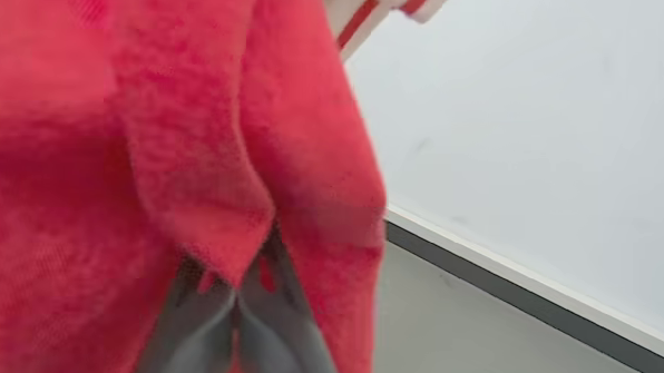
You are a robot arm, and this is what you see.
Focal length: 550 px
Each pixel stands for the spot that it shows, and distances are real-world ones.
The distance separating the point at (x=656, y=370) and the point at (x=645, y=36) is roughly 16.0 in.
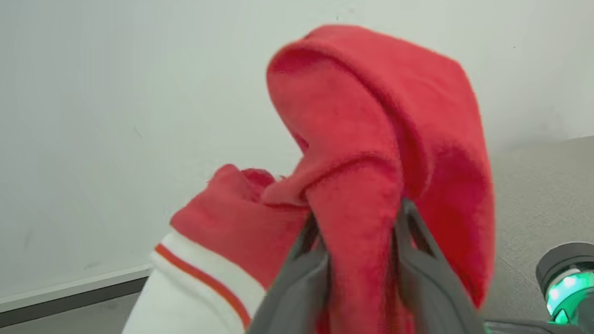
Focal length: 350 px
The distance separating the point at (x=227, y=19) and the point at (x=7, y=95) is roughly 13.6 in.
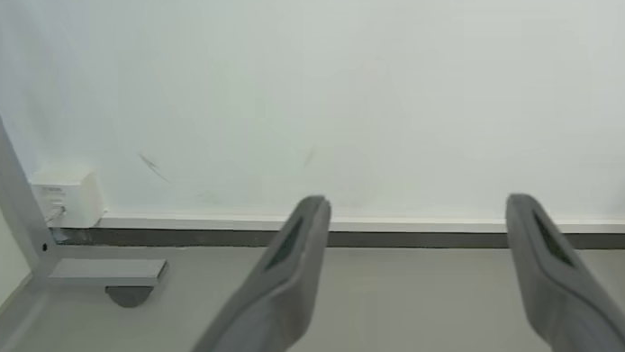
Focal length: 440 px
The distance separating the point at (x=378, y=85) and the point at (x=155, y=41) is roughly 13.2 in.
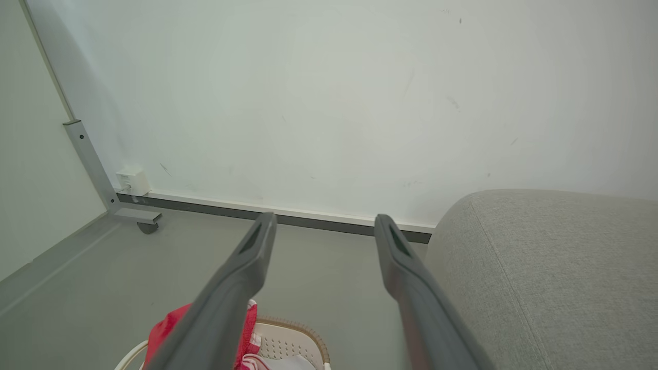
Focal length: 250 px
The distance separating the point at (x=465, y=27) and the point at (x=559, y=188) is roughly 18.0 in.
